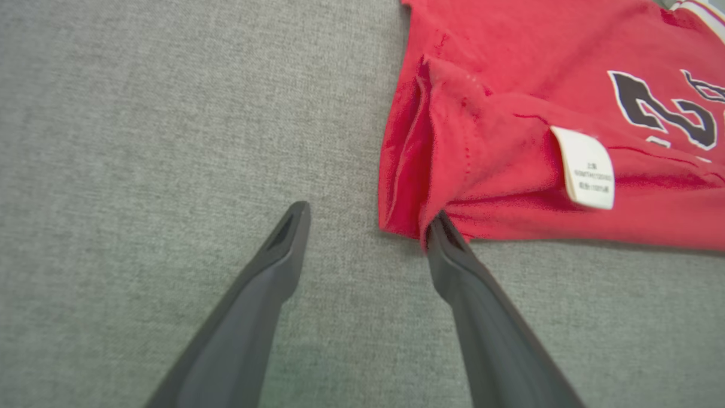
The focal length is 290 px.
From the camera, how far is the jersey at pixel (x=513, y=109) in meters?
approx. 0.115 m

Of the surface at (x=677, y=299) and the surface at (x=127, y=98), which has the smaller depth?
the surface at (x=127, y=98)

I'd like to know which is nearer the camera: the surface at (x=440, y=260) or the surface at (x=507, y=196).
the surface at (x=440, y=260)

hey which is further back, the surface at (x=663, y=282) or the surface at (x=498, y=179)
the surface at (x=663, y=282)

